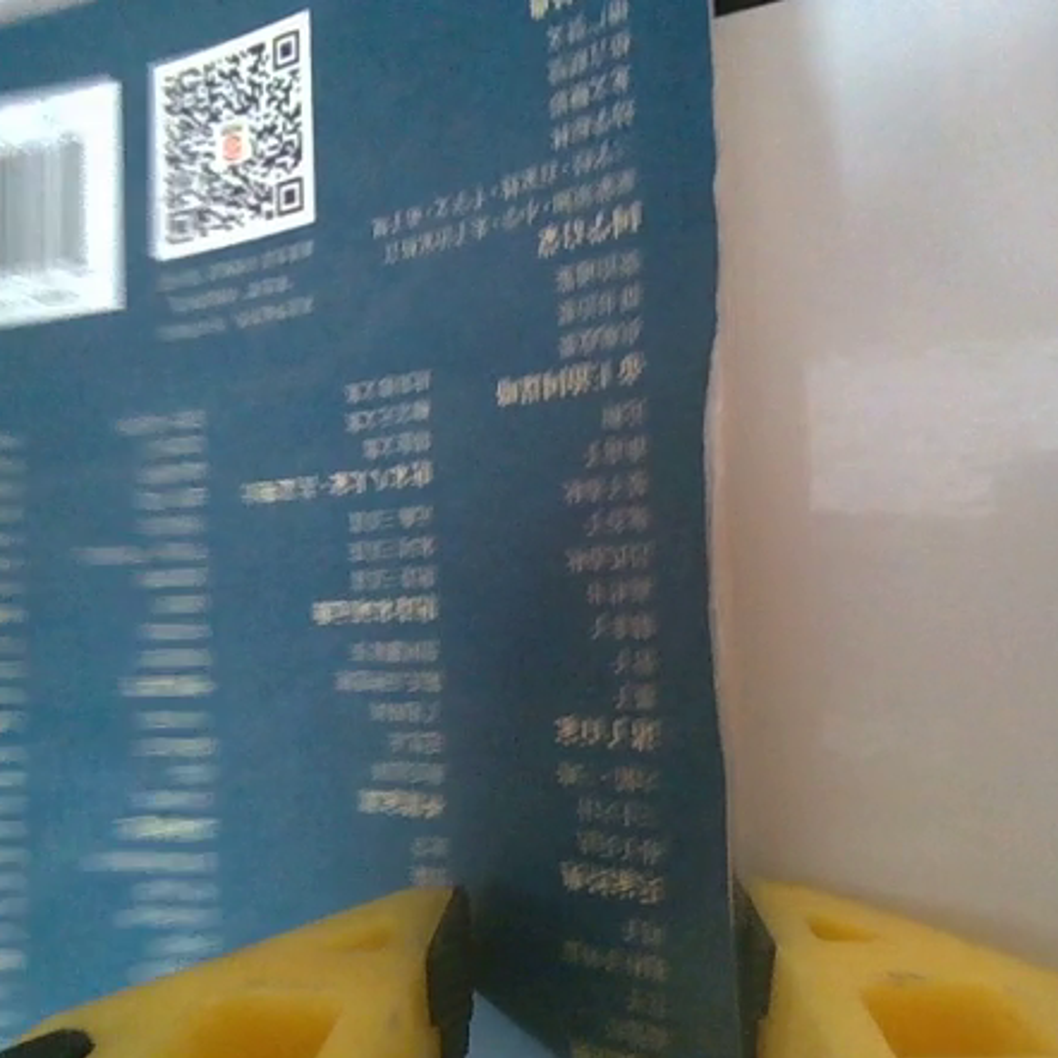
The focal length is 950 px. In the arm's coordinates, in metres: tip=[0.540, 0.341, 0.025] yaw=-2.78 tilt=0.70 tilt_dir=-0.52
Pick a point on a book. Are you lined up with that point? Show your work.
Book: at (266, 587)
Going straight down, the gripper lands at: (597, 933)
Offset right in the picture ≈ -0.039 m
Offset up in the picture ≈ 0.035 m
Picture right, in the arm's axes = (cos(yaw), sin(yaw)) = (cos(-2.78), sin(-2.78)) = (-0.935, -0.354)
Picture up, in the arm's axes = (-sin(yaw), cos(yaw)) = (0.354, -0.935)
Move = offset right · picture right + offset up · picture up = -0.039 · (-0.935, -0.354) + 0.035 · (0.354, -0.935) = (0.049, -0.019) m
Goal = tip + move = (0.540, 0.341) + (0.049, -0.019) = (0.589, 0.322) m
Length of the move = √(0.049² + (-0.019)²) = 0.053 m
Lined up (within 0.02 m)? 0.053 ≥ 0.02, so no
